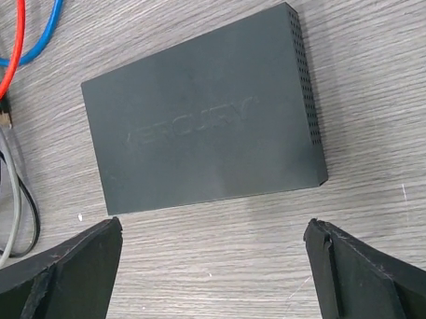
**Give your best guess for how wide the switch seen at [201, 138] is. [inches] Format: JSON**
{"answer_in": 3.9}

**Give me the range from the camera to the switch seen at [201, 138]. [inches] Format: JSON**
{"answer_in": 8.8}

